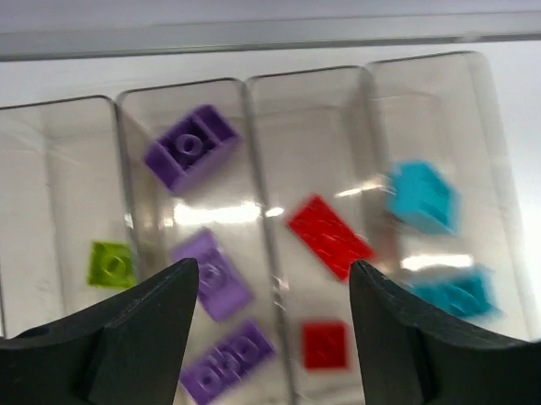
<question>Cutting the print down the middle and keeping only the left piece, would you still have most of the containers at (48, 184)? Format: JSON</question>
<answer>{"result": "yes"}</answer>
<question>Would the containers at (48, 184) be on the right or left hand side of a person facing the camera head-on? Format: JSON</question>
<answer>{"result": "right"}</answer>
